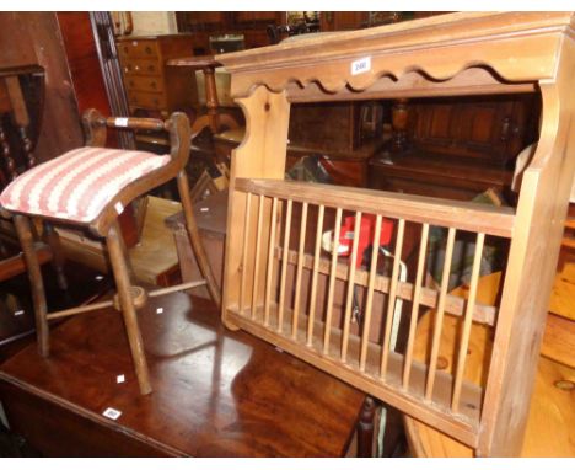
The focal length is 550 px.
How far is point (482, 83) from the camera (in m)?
0.99
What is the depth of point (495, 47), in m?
0.86
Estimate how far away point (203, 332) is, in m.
1.47
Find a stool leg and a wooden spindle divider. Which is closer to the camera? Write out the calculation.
Stool leg: at (128, 308), depth ≈ 121.0 cm
Wooden spindle divider: at (467, 321), depth ≈ 95.0 cm
Compare the depths: 95.0 < 121.0
Answer: wooden spindle divider
